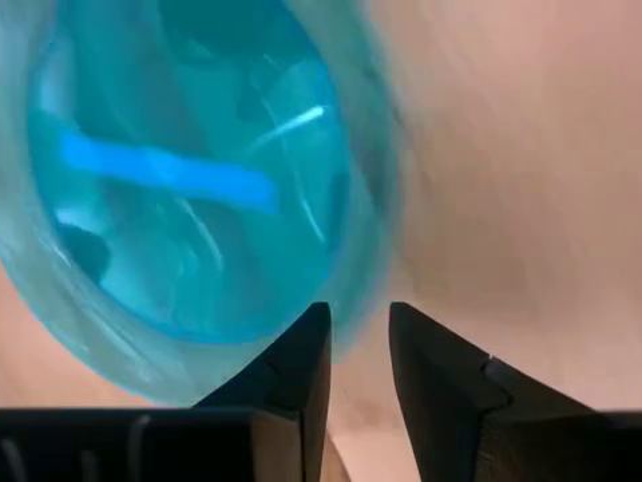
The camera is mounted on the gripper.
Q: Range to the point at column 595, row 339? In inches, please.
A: 3.9
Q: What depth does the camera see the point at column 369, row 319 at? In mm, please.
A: 121
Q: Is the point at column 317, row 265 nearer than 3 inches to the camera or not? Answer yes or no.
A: no
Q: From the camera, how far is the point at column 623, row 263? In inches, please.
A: 3.7
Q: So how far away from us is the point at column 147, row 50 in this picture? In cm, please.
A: 12.6
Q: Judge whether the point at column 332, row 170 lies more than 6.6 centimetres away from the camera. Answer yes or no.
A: yes
